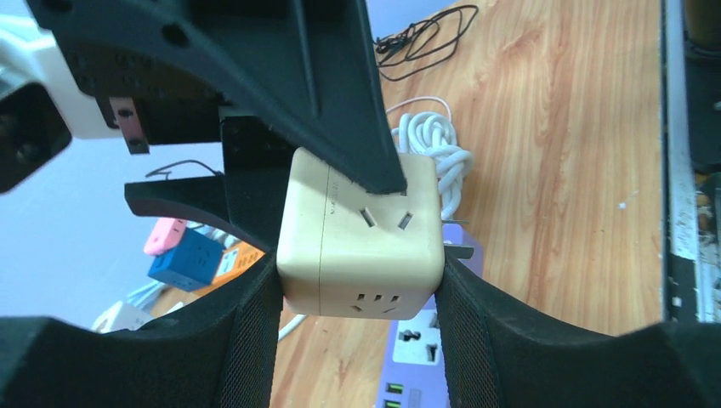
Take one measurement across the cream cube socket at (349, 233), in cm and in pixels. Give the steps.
Physical size: about 5.4 cm
Endpoints: (281, 230), (442, 239)
Size in the image = sqrt((442 - 281)^2 + (239 - 230)^2) = 161 px
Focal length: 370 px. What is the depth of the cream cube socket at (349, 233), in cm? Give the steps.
Distance from the camera = focal length * physical size / size in the image = 370 * 5.4 / 161 = 12.4 cm
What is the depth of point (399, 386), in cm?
22.0
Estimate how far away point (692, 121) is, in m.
0.217
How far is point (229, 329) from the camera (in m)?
0.076
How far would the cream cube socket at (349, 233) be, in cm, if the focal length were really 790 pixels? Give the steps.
Distance from the camera = focal length * physical size / size in the image = 790 * 5.4 / 161 = 26.5 cm
